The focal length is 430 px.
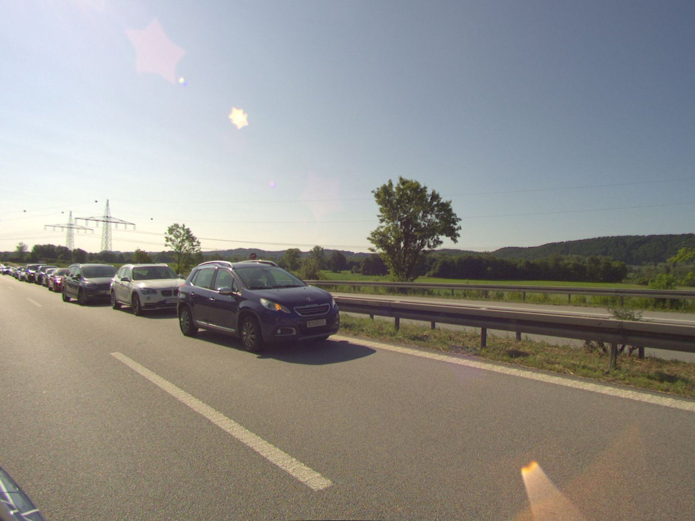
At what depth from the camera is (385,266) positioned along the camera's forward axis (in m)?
34.2

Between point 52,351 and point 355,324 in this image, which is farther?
point 355,324

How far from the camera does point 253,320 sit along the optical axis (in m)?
7.23

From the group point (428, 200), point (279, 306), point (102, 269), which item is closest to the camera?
point (279, 306)

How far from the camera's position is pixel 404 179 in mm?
32974

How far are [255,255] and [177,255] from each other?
63.1 metres

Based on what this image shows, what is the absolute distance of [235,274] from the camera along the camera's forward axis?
26.1ft

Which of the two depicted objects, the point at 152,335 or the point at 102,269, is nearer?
the point at 152,335

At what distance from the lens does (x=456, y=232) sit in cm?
3047

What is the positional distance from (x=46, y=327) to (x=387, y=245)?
22989mm

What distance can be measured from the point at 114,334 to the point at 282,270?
13.9ft

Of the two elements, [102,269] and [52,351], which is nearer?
[52,351]

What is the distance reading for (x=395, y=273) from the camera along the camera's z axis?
32.7 m

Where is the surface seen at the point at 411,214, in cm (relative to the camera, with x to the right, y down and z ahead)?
(462, -325, 3141)

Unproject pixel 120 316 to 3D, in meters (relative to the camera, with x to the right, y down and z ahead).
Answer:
(-7.00, 1.68, 13.19)

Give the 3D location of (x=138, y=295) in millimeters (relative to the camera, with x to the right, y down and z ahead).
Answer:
(-6184, 993, 12675)

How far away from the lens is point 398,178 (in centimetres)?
3286

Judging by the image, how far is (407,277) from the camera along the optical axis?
32603 millimetres

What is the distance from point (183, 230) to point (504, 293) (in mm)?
58215

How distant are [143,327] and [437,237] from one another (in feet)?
86.6

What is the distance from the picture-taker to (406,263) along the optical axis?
32.2 metres

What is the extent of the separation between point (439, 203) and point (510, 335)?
22.9 metres

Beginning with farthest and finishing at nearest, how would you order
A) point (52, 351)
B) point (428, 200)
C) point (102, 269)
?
point (428, 200)
point (102, 269)
point (52, 351)
